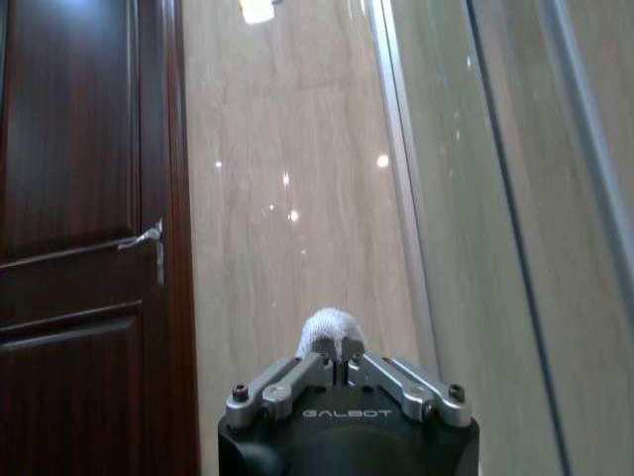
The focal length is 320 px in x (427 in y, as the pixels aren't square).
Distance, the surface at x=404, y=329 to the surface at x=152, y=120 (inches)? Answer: 32.6 inches.
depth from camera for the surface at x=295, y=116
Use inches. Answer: 31.7 inches.
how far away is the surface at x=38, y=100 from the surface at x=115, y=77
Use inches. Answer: 9.4 inches.
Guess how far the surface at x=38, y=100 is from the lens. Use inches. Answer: 37.9 inches.
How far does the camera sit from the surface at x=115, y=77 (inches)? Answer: 37.9 inches.
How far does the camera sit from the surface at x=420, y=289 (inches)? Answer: 27.3 inches.
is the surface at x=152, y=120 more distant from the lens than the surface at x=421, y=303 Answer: Yes.
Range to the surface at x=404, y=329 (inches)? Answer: 27.6 inches.
